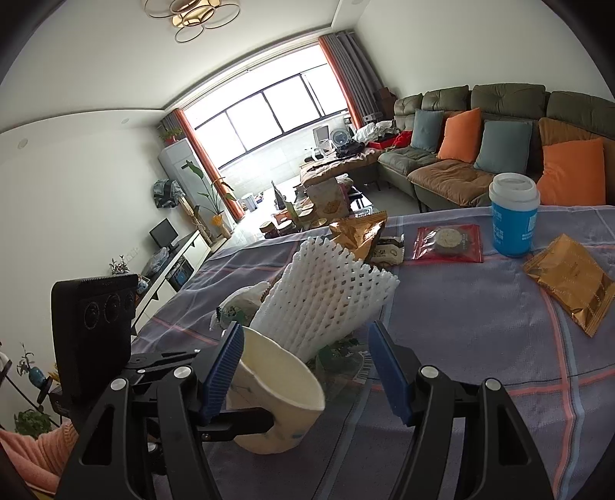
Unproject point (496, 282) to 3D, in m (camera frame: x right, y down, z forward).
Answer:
(0.178, 0.016, 0.164)

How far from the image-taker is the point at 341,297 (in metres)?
0.17

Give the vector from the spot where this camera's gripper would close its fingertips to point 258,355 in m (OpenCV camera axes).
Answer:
(-0.031, 0.023, 0.015)

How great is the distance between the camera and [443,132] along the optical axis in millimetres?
1411

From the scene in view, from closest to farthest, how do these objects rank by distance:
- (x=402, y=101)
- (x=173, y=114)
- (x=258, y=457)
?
(x=258, y=457) → (x=402, y=101) → (x=173, y=114)

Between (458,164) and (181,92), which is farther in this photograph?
(181,92)

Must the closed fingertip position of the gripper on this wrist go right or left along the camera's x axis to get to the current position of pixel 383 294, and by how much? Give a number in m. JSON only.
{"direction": "right", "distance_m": 0.059}

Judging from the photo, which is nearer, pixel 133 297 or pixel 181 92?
pixel 133 297

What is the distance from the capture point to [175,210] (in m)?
2.93

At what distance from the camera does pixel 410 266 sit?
0.24m

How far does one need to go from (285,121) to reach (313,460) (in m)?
5.04

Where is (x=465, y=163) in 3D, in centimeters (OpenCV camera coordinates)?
(101.5, -63.7, 112.9)

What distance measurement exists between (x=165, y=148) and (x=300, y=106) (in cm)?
269.6

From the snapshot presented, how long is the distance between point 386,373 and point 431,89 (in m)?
2.76

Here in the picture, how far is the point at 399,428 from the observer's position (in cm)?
11.8

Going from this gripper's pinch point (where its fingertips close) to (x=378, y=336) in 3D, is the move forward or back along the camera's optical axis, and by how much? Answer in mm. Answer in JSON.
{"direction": "back", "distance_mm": 26}

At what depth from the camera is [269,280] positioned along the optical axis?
0.34 m

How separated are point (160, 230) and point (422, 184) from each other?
2737mm

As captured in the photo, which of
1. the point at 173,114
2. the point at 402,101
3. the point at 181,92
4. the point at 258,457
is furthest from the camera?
the point at 173,114

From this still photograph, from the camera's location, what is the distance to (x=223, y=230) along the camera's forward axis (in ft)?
10.63

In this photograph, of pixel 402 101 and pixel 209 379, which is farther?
pixel 402 101

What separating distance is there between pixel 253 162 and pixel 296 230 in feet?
12.91

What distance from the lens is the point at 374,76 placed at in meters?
2.56

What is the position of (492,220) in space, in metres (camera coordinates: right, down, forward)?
(0.231, -0.054, 0.218)

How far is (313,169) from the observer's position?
99.60 inches

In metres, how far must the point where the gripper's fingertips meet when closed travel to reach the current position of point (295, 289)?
0.06

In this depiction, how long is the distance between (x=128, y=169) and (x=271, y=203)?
229.8cm
